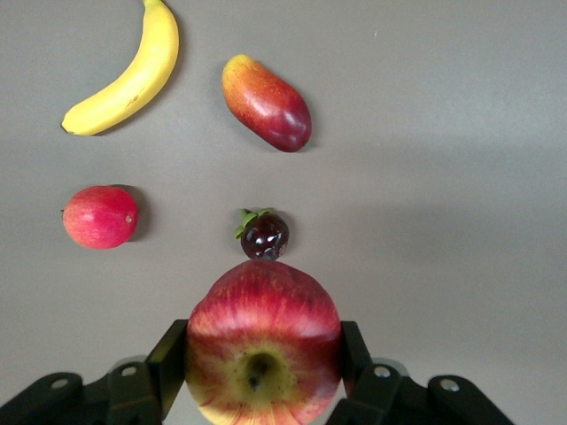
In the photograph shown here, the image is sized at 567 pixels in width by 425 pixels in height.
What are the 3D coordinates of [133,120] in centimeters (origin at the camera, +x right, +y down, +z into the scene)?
(-18.8, -11.8, 42.1)

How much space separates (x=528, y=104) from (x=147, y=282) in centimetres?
53.3

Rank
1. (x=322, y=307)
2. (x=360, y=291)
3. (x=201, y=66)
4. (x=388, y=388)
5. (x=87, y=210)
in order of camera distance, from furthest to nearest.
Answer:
1. (x=360, y=291)
2. (x=201, y=66)
3. (x=87, y=210)
4. (x=322, y=307)
5. (x=388, y=388)

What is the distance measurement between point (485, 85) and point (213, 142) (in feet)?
1.083

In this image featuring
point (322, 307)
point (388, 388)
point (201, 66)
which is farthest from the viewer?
point (201, 66)

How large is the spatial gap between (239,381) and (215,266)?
340 mm

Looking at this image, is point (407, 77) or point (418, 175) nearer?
point (407, 77)

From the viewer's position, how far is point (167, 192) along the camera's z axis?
44.1cm

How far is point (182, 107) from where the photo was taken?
415 millimetres

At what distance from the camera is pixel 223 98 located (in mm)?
411

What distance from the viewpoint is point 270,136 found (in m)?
0.373

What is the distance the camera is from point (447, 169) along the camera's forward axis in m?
0.424

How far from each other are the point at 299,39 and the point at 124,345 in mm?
479

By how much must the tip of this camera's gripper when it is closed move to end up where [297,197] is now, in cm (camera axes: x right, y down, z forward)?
(2.4, -8.6, 27.3)

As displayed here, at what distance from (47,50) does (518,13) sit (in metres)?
0.543

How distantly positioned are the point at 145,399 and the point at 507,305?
51.0 centimetres

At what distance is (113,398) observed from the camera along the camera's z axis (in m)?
0.096

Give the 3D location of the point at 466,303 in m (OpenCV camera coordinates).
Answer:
(0.246, 0.119, 0.466)

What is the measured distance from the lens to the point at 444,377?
0.353 ft

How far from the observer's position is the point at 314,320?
0.439ft

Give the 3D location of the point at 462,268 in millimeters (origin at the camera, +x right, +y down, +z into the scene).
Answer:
(235, 70, 454)

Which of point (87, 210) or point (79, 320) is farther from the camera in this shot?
point (79, 320)

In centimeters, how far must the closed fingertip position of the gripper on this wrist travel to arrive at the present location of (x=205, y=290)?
32.8

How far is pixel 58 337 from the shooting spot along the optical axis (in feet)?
1.637

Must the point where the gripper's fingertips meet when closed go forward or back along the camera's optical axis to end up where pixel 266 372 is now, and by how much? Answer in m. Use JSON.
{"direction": "back", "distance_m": 0.030}

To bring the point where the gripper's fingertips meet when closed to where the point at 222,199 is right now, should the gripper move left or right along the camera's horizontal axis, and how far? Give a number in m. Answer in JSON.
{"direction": "left", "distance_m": 0.071}
